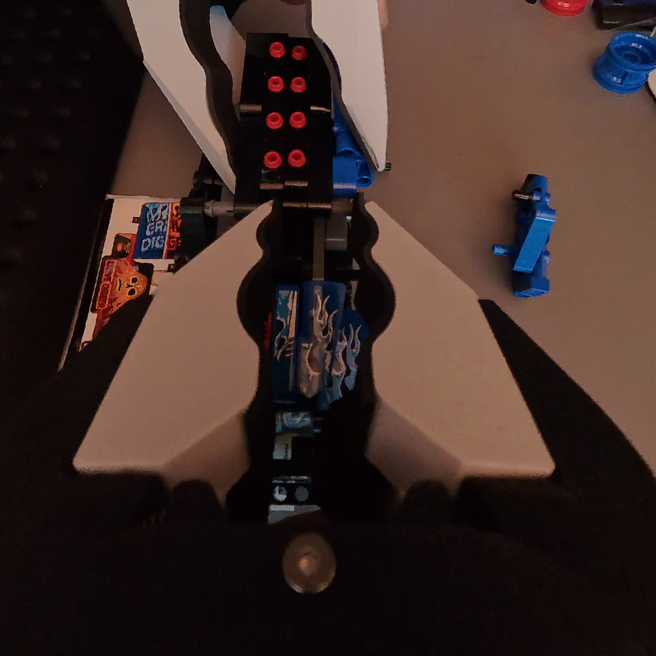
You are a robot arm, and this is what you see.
Operator: Distance of the spot at pixel 580,550 relative to the spot at pixel 212,115?
[A] 11 in
[B] 6 in
[C] 3 in
Robot: [B]
Operator: Where along the depth axis is the spot at pixel 160,194, counting from the camera?
[A] 14 in
[B] 9 in
[C] 22 in
[D] 35 in
Robot: [B]
Operator: Taking 2.7 in as the threshold, is the spot at pixel 212,115 beyond it from the camera?
[A] Yes
[B] No
Robot: [A]
Operator: Compare the depth of the spot at pixel 235,393 and the spot at pixel 96,173. Which is farther?
[A] the spot at pixel 235,393
[B] the spot at pixel 96,173
Robot: [B]
Operator: Of the spot at pixel 646,9 and the spot at pixel 580,550, which lies nearer to the camera?
[A] the spot at pixel 580,550
[B] the spot at pixel 646,9
Robot: [A]
Operator: From the camera, how far is the spot at pixel 373,383?
[A] 2 in
[B] 3 in
Robot: [B]
